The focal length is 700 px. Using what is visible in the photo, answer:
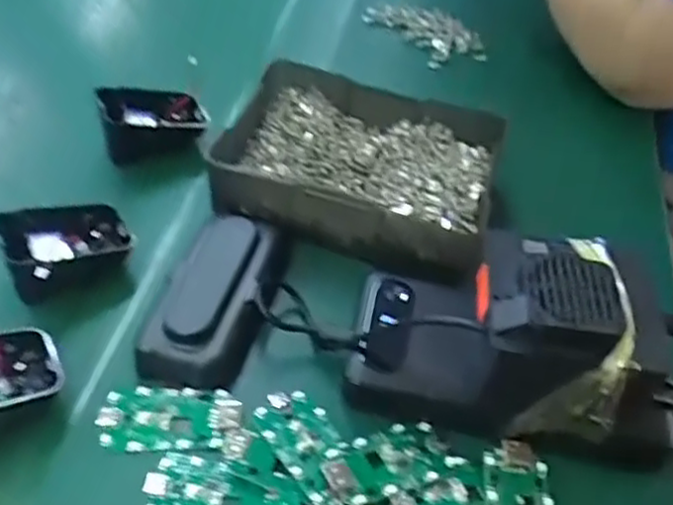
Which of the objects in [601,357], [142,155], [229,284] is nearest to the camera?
[601,357]

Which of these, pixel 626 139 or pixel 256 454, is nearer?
pixel 256 454

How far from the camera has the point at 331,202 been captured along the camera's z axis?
38.6cm

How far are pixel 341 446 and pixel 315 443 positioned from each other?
0.040 ft

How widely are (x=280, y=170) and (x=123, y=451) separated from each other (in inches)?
7.71

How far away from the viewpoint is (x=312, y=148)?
0.452 meters

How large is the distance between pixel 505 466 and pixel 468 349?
5.8 centimetres

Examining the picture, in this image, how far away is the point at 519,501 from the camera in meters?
0.313

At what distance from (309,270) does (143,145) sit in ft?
0.466

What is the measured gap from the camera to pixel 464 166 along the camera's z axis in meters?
0.428

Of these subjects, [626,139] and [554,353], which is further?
[626,139]

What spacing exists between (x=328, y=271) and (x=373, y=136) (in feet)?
0.327

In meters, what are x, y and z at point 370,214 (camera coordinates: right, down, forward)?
(0.019, -0.021, 0.383)

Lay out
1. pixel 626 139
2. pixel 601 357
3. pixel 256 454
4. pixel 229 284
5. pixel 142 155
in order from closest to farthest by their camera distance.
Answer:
pixel 601 357 < pixel 256 454 < pixel 229 284 < pixel 142 155 < pixel 626 139

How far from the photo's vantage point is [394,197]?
41.2 centimetres

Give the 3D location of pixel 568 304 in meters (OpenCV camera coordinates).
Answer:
(0.097, 0.022, 0.295)

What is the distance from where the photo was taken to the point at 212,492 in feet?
1.012

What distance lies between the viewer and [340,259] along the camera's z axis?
41.3 centimetres

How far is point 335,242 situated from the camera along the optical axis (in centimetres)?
40.4

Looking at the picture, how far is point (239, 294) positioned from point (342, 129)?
6.06 inches

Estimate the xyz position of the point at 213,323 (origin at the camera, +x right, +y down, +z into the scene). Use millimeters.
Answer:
(-59, 34, 339)

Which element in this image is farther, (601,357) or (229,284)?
(229,284)

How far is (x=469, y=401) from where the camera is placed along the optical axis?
0.322 metres
